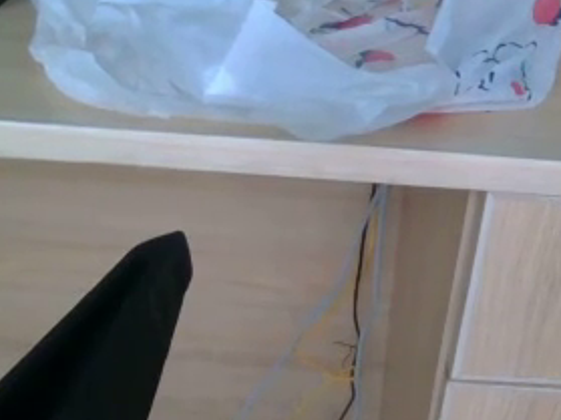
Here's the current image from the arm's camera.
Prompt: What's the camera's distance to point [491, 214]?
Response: About 0.310m.

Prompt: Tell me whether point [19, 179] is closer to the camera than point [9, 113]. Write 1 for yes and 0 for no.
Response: 0

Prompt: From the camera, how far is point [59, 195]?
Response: About 0.928m.

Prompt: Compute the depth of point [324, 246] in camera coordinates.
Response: About 0.890m.

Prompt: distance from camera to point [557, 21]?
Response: About 0.363m.

